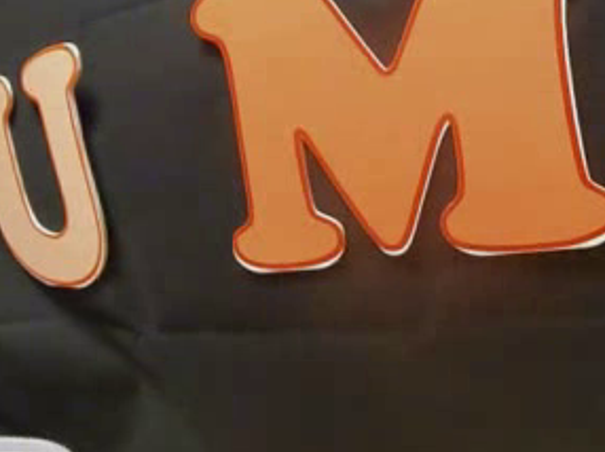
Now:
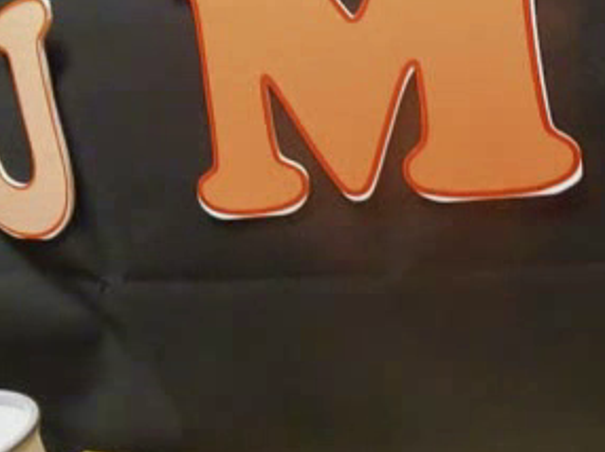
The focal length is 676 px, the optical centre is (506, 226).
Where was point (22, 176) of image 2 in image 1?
[54, 225]
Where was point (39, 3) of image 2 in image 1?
[67, 52]
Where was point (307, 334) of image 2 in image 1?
[346, 384]
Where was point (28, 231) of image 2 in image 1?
[61, 279]
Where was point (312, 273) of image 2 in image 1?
[347, 325]
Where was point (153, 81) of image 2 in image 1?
[185, 131]
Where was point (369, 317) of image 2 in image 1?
[407, 367]
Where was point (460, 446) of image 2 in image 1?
out of view
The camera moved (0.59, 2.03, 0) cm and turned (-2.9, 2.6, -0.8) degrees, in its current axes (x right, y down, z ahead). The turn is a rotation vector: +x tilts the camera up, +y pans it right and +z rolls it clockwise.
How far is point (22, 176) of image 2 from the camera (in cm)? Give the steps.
Same point in image 1: (54, 225)
Lens distortion: too large to triangulate
Depth ≈ 62.3 cm
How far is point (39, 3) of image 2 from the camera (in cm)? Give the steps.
Same point in image 1: (67, 52)
Lens distortion: too large to triangulate
Depth ≈ 55.6 cm
